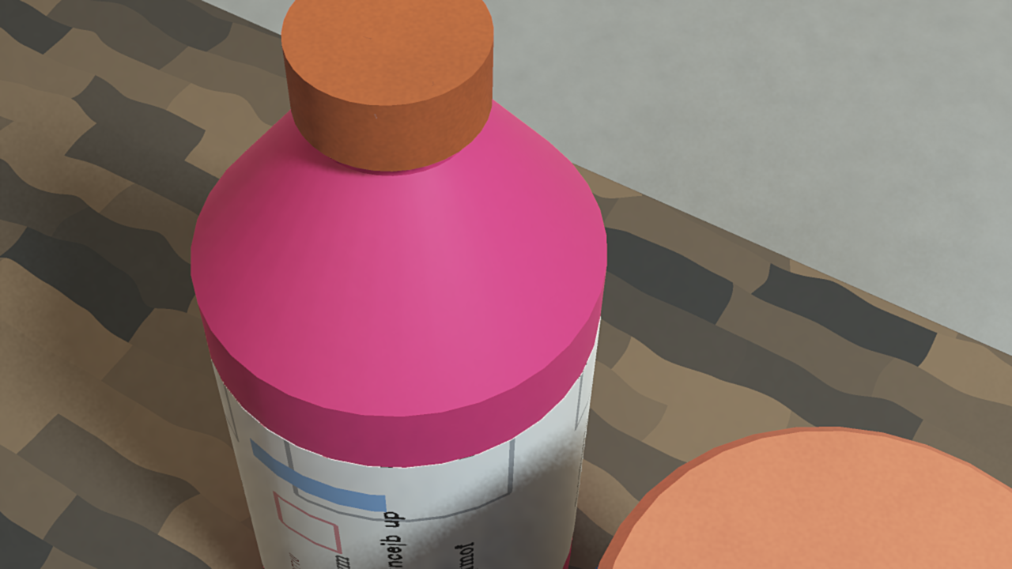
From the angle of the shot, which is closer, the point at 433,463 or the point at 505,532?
the point at 433,463

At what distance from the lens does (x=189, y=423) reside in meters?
0.335

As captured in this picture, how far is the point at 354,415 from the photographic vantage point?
0.213 metres

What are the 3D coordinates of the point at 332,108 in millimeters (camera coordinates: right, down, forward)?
(-24, -24, 191)

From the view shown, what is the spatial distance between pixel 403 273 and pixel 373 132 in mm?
24

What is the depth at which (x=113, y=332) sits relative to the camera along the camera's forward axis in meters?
0.351

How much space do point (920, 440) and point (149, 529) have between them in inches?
7.21

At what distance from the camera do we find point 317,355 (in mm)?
211

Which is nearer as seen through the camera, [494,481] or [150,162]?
[494,481]

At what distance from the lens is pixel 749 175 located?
161.4 cm

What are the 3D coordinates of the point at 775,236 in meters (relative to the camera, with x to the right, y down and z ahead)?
(0.301, -0.053, 1.557)

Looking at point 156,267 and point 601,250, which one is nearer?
point 601,250

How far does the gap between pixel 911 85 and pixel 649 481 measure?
1489 mm

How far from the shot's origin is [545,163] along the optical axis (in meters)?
0.226

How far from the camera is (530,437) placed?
0.762ft

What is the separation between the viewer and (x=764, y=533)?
0.185 m

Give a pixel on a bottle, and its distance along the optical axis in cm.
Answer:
(402, 303), 20.7 cm
